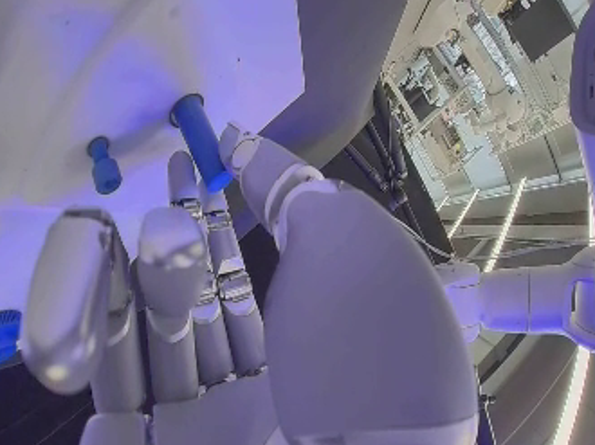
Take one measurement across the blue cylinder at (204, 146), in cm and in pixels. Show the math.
Actual size ≈ 4.6 cm
Edge pixels: (181, 99), (224, 186)
Size in pixels = √((224 - 181)² + (186 - 99)²) = 97 px
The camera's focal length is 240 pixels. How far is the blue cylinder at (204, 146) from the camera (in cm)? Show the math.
Depth = focal length × actual size / size in pixels = 240 × 4.6 / 97 = 11.4 cm
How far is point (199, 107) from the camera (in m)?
0.120
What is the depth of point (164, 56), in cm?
9.2
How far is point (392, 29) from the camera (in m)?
0.225
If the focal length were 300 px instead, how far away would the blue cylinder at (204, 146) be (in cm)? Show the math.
Depth = focal length × actual size / size in pixels = 300 × 4.6 / 97 = 14.2 cm
